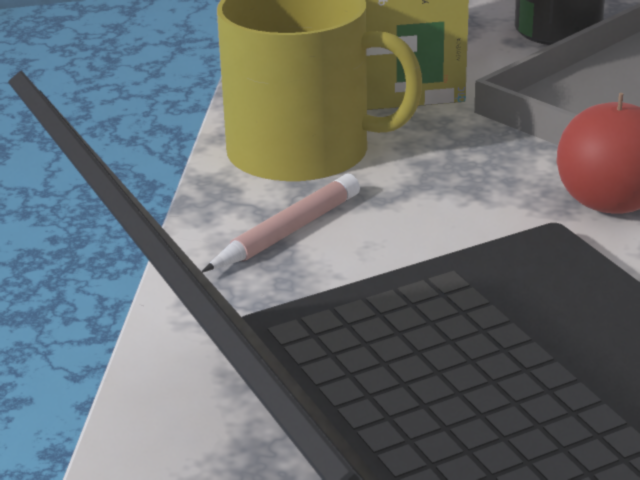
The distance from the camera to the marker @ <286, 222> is 31.7 inches.
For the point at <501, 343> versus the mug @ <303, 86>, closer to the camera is the point at <501, 343>.
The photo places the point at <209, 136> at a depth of 36.5 inches.
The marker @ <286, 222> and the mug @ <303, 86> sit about 3.5 inches from each other.
